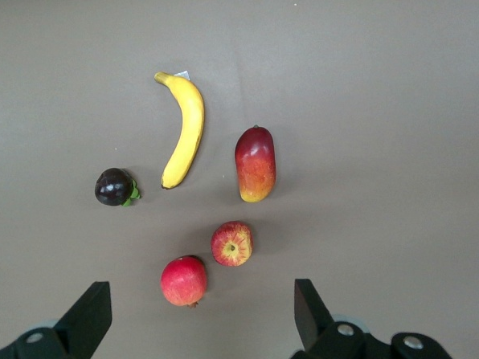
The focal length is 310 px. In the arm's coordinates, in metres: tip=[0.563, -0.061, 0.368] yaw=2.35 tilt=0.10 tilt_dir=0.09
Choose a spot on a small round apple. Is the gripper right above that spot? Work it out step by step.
Small round apple: pixel (231, 240)
Going straight down, the gripper lands at: (231, 170)
Offset right in the picture ≈ 0.001 m
Offset up in the picture ≈ -0.102 m
Picture right, in the arm's axes = (cos(yaw), sin(yaw)) = (cos(2.35), sin(2.35)) = (-0.703, 0.711)
Picture up, in the arm's axes = (-sin(yaw), cos(yaw)) = (-0.711, -0.703)
Move = offset right · picture right + offset up · picture up = 0.001 · (-0.703, 0.711) + (-0.102) · (-0.711, -0.703) = (0.072, 0.072) m
New position = tip + move = (0.563, -0.061) + (0.072, 0.072) = (0.635, 0.011) m
Length of the move = √(0.072² + 0.072²) = 0.102 m
Lined up (within 0.02 m)? 0.102 ≥ 0.02, so no
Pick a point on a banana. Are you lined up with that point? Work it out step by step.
Banana: pixel (183, 90)
Going straight down, the gripper lands at: (231, 170)
Offset right in the picture ≈ -0.072 m
Offset up in the picture ≈ 0.134 m
Picture right, in the arm's axes = (cos(yaw), sin(yaw)) = (cos(2.35), sin(2.35)) = (-0.703, 0.711)
Picture up, in the arm's axes = (-sin(yaw), cos(yaw)) = (-0.711, -0.703)
Move = offset right · picture right + offset up · picture up = -0.072 · (-0.703, 0.711) + 0.134 · (-0.711, -0.703) = (-0.045, -0.145) m
New position = tip + move = (0.563, -0.061) + (-0.045, -0.145) = (0.518, -0.206) m
Length of the move = √((-0.045)² + (-0.145)²) = 0.152 m
Lined up (within 0.02 m)? 0.152 ≥ 0.02, so no
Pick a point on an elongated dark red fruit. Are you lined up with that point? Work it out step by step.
Elongated dark red fruit: pixel (255, 153)
Going straight down, the gripper lands at: (231, 170)
Offset right in the picture ≈ 0.039 m
Offset up in the picture ≈ 0.035 m
Picture right, in the arm's axes = (cos(yaw), sin(yaw)) = (cos(2.35), sin(2.35)) = (-0.703, 0.711)
Picture up, in the arm's axes = (-sin(yaw), cos(yaw)) = (-0.711, -0.703)
Move = offset right · picture right + offset up · picture up = 0.039 · (-0.703, 0.711) + 0.035 · (-0.711, -0.703) = (-0.052, 0.003) m
New position = tip + move = (0.563, -0.061) + (-0.052, 0.003) = (0.511, -0.058) m
Length of the move = √((-0.052)² + 0.003²) = 0.052 m
Lined up (within 0.02 m)? 0.052 ≥ 0.02, so no
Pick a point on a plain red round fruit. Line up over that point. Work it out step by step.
Plain red round fruit: pixel (183, 276)
Going straight down, the gripper lands at: (231, 170)
Offset right in the picture ≈ -0.078 m
Offset up in the picture ≈ -0.163 m
Picture right, in the arm's axes = (cos(yaw), sin(yaw)) = (cos(2.35), sin(2.35)) = (-0.703, 0.711)
Picture up, in the arm's axes = (-sin(yaw), cos(yaw)) = (-0.711, -0.703)
Move = offset right · picture right + offset up · picture up = -0.078 · (-0.703, 0.711) + (-0.163) · (-0.711, -0.703) = (0.171, 0.059) m
New position = tip + move = (0.563, -0.061) + (0.171, 0.059) = (0.734, -0.002) m
Length of the move = √(0.171² + 0.059²) = 0.181 m
Lined up before the move (within 0.02 m)? 0.181 ≥ 0.02, so no
